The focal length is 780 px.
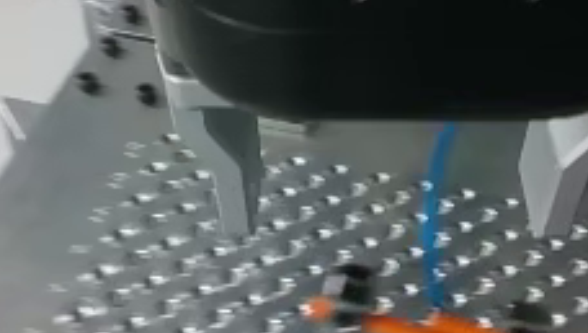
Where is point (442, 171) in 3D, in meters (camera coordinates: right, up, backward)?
(0.069, -0.002, -0.363)

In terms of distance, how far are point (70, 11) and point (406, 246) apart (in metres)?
1.42

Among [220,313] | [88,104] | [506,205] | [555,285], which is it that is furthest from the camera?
[88,104]

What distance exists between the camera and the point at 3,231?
1.068ft

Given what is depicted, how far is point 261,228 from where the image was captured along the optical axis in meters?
0.33

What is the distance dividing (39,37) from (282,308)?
138.0 centimetres

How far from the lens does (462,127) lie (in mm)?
385

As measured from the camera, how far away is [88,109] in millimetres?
380

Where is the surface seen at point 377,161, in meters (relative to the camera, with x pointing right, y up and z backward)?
(0.039, 0.002, -0.365)

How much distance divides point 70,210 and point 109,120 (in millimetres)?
57

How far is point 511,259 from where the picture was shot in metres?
0.33

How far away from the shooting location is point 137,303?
0.998 ft

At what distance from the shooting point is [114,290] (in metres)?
0.31

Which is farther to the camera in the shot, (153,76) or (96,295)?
(153,76)

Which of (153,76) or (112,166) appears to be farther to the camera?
(153,76)

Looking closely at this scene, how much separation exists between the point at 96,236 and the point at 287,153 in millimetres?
94

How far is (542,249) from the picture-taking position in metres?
0.33
